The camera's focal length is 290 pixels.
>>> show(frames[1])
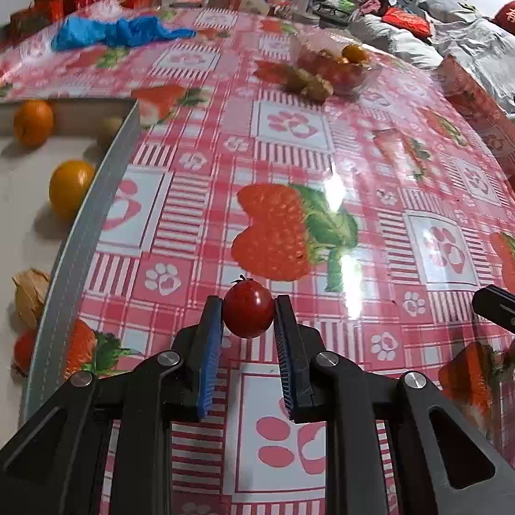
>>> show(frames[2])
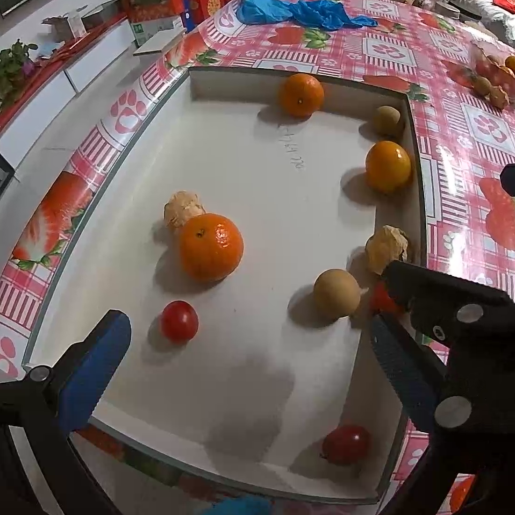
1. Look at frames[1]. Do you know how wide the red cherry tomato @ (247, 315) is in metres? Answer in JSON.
{"estimate_m": 0.02}
